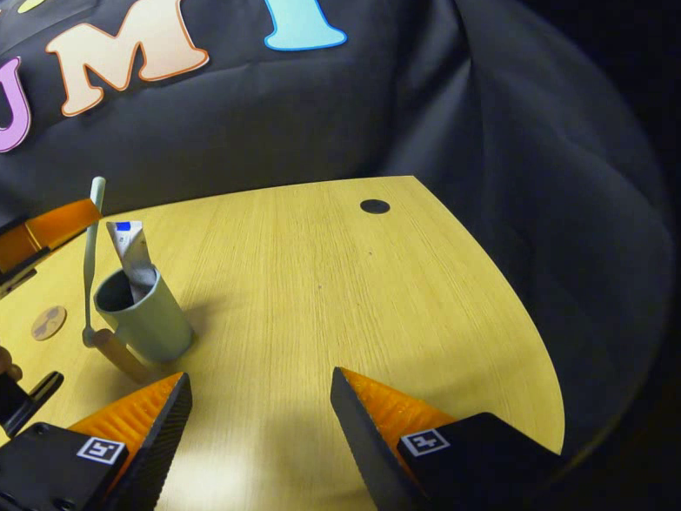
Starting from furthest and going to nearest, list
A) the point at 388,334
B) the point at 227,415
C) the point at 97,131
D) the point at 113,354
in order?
the point at 97,131, the point at 388,334, the point at 227,415, the point at 113,354

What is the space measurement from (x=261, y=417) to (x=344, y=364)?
103 millimetres

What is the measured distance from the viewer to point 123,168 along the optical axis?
18.45 inches

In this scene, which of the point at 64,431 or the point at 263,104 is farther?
the point at 263,104

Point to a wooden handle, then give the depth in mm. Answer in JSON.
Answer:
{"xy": [121, 356], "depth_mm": 177}

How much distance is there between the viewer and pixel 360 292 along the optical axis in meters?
0.351

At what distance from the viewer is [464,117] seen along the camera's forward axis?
581 mm

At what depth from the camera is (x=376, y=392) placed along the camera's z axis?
0.121m

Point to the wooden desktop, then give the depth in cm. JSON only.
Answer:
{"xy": [310, 288], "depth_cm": 35.5}

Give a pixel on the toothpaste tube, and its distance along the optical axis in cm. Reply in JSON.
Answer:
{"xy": [131, 249], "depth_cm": 20.4}

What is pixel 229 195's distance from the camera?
1.961 feet

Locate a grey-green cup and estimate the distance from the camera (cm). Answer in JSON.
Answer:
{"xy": [145, 314], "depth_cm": 20.7}

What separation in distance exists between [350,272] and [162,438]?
12.74 inches

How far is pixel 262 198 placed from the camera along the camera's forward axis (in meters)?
0.574

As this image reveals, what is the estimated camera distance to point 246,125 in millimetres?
496

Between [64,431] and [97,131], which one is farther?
[97,131]

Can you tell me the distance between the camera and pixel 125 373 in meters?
0.189

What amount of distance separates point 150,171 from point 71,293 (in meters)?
0.359

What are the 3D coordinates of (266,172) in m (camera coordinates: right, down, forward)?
(-0.157, -0.212, 0.582)

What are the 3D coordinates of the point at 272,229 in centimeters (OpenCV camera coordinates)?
(-11.7, -5.2, 47.2)

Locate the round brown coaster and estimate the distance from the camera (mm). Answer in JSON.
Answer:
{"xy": [48, 322], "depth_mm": 251}

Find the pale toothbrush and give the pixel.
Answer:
(90, 262)

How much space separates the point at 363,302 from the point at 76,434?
31.7 cm
